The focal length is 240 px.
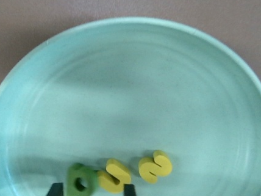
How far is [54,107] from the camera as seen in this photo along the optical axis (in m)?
0.165

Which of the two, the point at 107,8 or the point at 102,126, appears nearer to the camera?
the point at 107,8

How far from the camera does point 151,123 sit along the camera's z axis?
17.3 cm

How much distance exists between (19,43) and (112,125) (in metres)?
0.086

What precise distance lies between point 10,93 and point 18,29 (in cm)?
4.3

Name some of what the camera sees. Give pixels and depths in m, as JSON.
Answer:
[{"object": "green plate", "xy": [170, 99], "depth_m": 0.168}]

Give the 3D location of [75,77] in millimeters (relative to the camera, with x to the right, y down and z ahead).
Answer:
(-37, -14, 159)

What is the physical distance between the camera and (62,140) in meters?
0.173

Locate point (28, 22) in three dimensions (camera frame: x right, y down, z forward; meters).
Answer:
(-0.067, -0.049, 0.151)

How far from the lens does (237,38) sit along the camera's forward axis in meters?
0.162

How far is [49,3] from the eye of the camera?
0.488 ft

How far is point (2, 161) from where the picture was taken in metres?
0.160

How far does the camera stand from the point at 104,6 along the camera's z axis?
15.2 cm

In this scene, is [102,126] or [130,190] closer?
[130,190]

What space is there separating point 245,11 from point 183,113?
75 millimetres

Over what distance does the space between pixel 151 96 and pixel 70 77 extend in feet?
0.188

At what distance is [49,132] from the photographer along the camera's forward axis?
6.70 inches

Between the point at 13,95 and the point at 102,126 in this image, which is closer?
the point at 13,95
